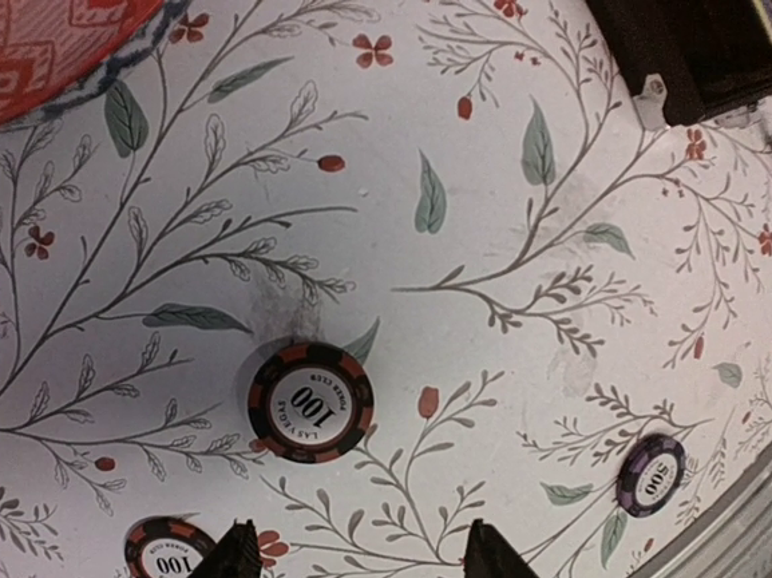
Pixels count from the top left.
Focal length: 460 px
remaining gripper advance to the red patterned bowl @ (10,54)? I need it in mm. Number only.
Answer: 66
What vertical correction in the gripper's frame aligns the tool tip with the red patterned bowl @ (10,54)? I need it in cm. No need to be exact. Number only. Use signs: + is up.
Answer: 12
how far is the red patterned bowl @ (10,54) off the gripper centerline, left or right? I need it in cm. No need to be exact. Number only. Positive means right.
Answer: -12
